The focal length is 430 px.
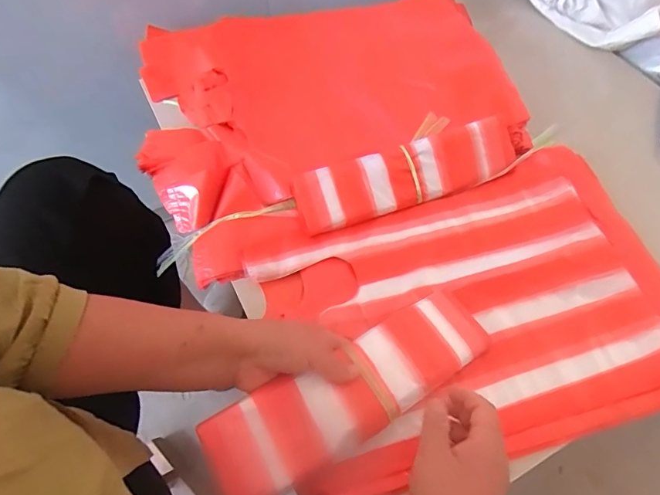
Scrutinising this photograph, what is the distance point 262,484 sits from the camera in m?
0.362

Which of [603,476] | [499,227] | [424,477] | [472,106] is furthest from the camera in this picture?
[603,476]

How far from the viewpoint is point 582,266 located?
524 millimetres

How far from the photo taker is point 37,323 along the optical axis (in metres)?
0.335

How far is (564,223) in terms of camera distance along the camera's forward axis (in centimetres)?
55.5

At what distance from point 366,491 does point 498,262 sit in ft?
1.002

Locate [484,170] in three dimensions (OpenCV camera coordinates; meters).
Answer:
(0.214, -0.106, 0.594)

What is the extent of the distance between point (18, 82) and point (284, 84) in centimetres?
48.0

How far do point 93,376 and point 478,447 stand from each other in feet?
1.009

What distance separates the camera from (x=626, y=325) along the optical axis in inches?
19.01

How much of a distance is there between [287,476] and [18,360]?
227 mm

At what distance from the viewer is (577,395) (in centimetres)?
45.0

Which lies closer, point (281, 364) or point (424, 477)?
point (424, 477)

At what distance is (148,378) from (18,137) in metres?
0.696

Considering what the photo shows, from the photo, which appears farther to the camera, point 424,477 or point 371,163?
point 371,163

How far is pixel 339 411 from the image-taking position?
0.411 metres

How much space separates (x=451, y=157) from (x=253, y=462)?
0.440 m

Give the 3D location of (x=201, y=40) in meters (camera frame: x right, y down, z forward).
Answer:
(-0.202, -0.327, 0.699)

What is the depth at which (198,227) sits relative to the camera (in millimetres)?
578

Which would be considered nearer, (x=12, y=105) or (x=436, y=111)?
(x=436, y=111)

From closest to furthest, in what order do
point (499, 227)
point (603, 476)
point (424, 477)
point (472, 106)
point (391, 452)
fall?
point (424, 477) < point (391, 452) < point (499, 227) < point (472, 106) < point (603, 476)

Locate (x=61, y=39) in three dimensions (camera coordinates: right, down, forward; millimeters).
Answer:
(-458, -354, 763)

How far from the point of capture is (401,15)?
2.297 feet
